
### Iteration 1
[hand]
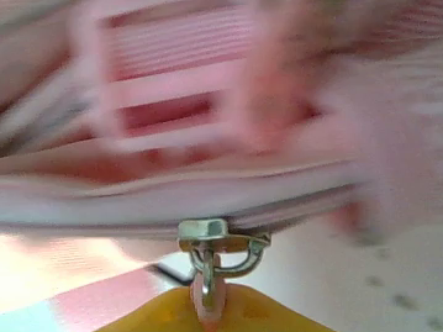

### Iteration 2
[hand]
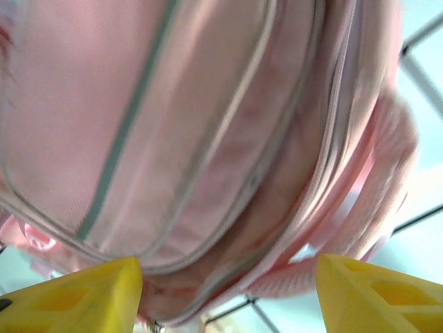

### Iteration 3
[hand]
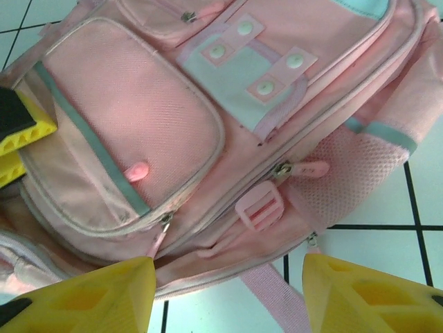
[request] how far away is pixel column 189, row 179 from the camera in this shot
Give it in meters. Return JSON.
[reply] {"answer_m": 0.192}
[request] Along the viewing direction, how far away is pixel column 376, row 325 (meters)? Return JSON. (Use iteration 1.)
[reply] {"answer_m": 0.166}
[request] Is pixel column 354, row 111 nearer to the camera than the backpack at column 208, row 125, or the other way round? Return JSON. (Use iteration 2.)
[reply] {"answer": "pixel column 354, row 111"}
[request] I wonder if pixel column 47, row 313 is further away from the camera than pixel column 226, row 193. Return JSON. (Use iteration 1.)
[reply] {"answer": true}
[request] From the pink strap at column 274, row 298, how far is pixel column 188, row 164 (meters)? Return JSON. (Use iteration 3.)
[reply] {"answer_m": 0.123}
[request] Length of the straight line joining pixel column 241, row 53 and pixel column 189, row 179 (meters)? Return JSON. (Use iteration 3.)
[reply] {"answer_m": 0.119}
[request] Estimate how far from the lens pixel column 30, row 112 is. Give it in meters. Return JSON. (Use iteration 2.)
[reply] {"answer_m": 0.176}
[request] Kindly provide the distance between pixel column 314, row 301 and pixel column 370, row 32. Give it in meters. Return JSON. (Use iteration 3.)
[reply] {"answer_m": 0.214}
